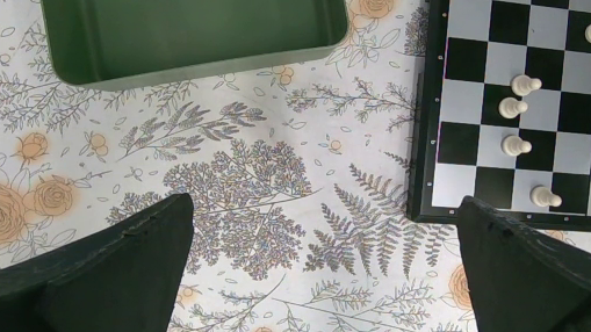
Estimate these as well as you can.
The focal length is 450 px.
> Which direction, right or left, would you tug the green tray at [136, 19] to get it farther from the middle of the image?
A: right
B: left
B: left
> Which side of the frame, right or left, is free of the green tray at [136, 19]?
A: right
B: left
A: right
